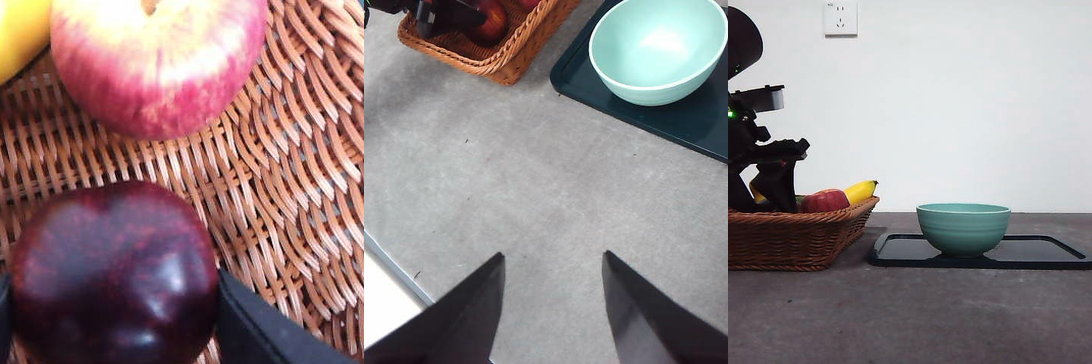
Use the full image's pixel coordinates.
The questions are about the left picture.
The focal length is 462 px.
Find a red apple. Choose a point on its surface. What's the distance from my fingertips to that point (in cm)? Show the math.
Where the fingertips would meet: pixel (119, 285), depth ≈ 12.3 cm
Red apple: pixel (159, 26), depth ≈ 13.0 cm
Forward = object depth − fingertip depth = 13.0 − 12.3 = 0.7 cm
Right of the fingertips ≈ 1.1 cm
Down from the fingertips ≈ -7.1 cm
Total distance = √(forward² + right² + down²) = √(0.7² + 1.1² + (-7.1)²) = 7.2 cm
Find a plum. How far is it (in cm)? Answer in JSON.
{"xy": [113, 286], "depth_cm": 10.2}
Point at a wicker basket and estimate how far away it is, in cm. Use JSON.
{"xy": [312, 185], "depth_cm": 16.2}
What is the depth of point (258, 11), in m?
0.132
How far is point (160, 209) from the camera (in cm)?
11.3
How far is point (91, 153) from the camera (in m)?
0.185
